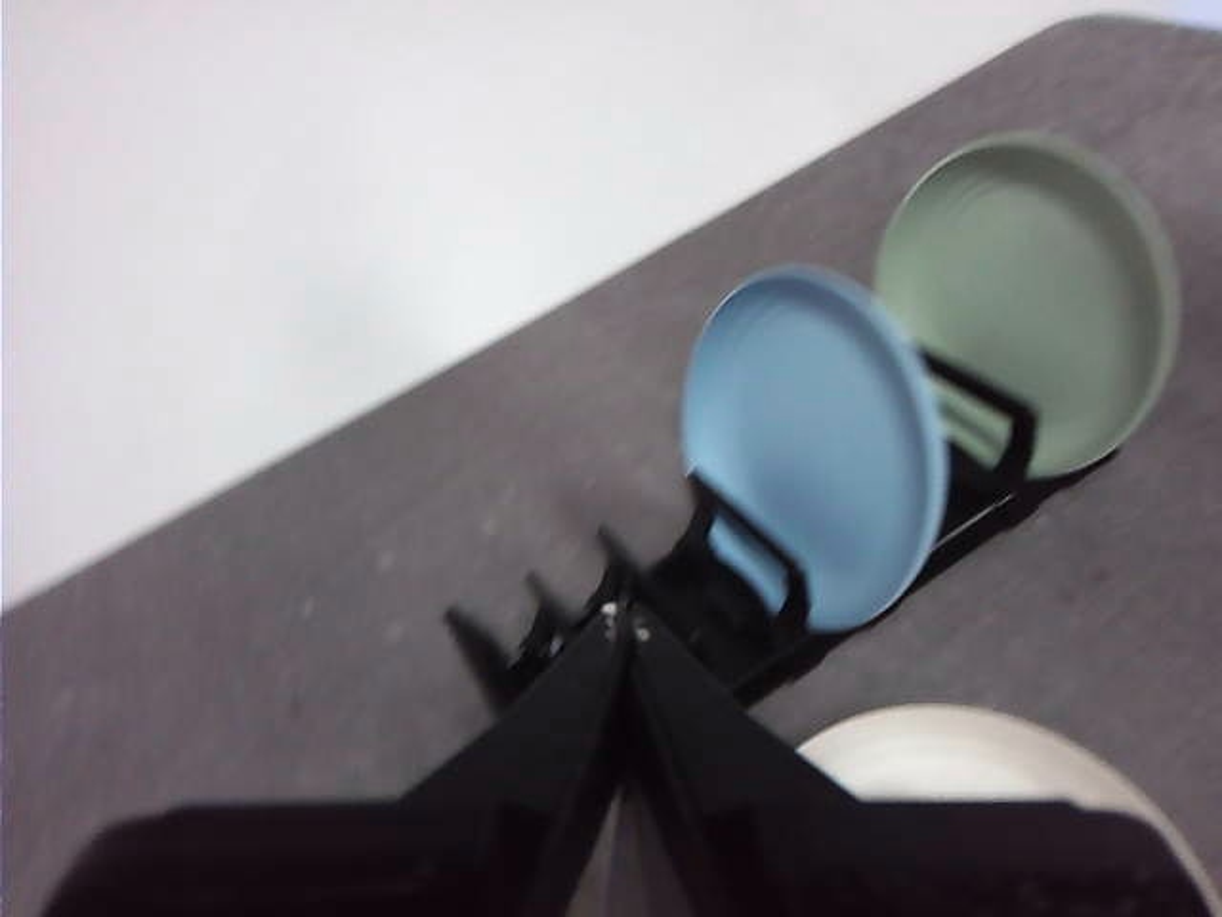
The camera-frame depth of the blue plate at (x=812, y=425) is 504 mm.
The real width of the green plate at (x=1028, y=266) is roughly 188 mm.
